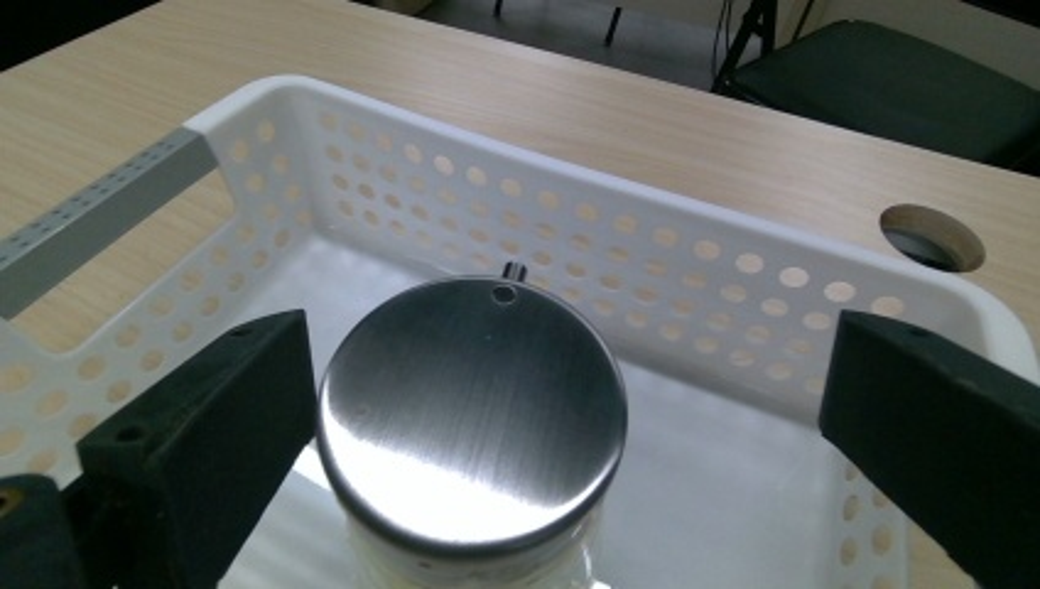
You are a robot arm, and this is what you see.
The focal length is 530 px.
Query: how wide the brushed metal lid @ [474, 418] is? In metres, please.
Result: Approximately 0.049 metres.
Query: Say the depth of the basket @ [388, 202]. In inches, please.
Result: It's about 8.9 inches away.
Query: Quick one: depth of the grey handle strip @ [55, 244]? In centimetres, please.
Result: Maybe 15.3 centimetres.
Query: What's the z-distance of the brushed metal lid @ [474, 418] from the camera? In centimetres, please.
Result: 8.4 centimetres from the camera.
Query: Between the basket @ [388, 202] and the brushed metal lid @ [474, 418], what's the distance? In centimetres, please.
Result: Somewhere around 16.1 centimetres.
